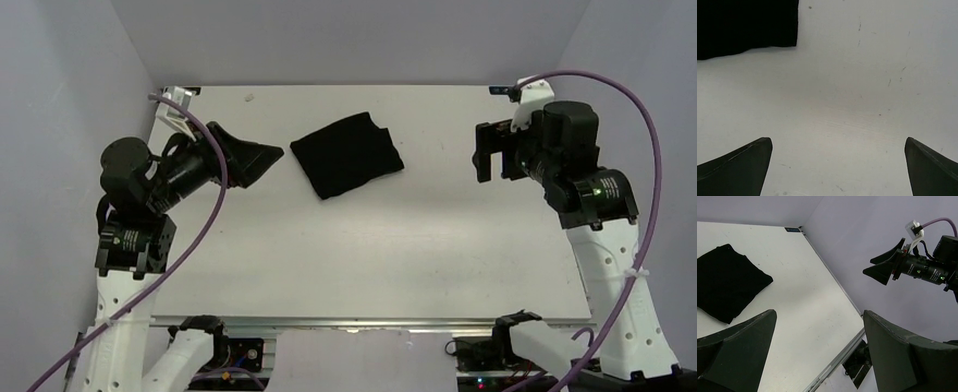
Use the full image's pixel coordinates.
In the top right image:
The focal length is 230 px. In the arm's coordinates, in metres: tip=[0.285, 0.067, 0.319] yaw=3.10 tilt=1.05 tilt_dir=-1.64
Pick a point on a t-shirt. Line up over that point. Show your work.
T-shirt: pixel (728, 13)
Going straight down, the gripper lands at: (836, 152)
Gap right in the image ~ -0.217 m
Gap up in the image ~ 0.266 m
Image right, in the arm's axes = (cos(yaw), sin(yaw)) = (cos(3.10), sin(3.10)) = (-0.999, 0.042)
Image up, in the arm's axes = (-sin(yaw), cos(yaw)) = (-0.042, -0.999)
Move = gap right * image right + gap up * image up = -0.217 * (-0.999, 0.042) + 0.266 * (-0.042, -0.999) = (0.206, -0.275) m
Target = tip + move = (0.285, 0.067) + (0.206, -0.275) = (0.491, -0.208) m
Distance to move = sqrt(0.206**2 + (-0.275)**2) = 0.344 m
Lined up already (within 0.02 m)? 0.344 >= 0.02, so no
